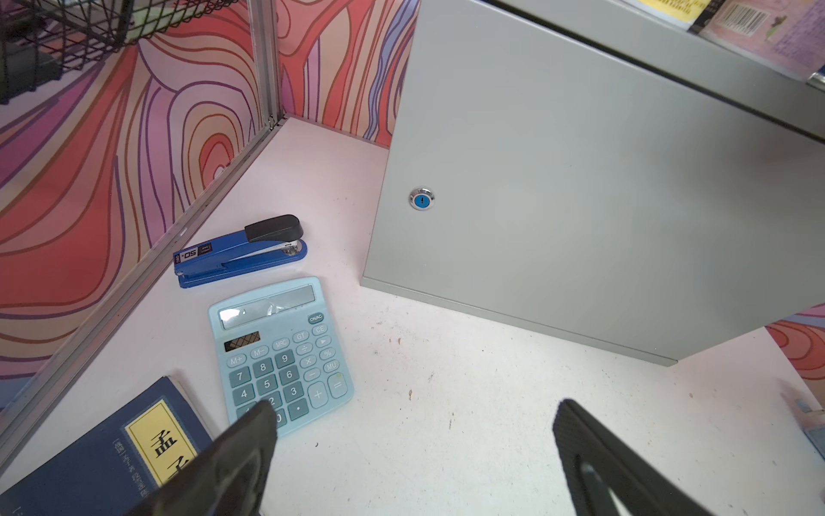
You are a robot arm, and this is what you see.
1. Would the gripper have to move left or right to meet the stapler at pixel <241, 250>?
Left.
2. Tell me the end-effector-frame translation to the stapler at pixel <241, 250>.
212 mm to the left, 70 mm down and 263 mm forward.
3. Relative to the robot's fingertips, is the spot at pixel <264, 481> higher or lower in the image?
Lower.
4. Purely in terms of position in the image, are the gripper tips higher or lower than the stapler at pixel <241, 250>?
Lower.
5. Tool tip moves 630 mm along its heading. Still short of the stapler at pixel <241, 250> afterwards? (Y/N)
N.
